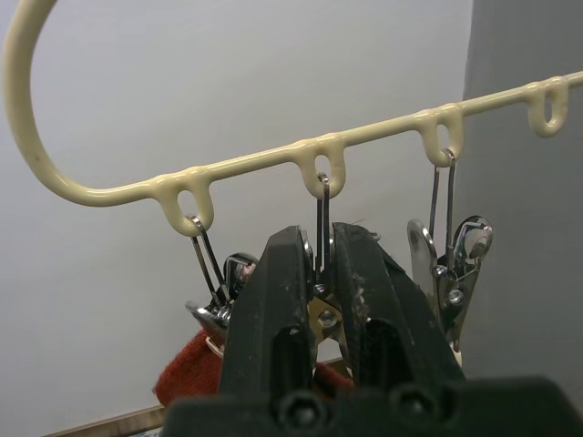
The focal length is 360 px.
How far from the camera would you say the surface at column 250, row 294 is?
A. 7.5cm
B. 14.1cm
A
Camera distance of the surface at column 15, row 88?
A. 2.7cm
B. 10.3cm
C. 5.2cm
B
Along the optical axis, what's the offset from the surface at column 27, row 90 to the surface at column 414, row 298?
-3.1cm
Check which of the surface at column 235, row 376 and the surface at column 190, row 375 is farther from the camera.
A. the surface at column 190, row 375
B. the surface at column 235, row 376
A
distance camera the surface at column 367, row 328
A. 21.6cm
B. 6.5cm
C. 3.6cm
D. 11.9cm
B
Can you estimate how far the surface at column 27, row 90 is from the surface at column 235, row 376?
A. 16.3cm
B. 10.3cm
B
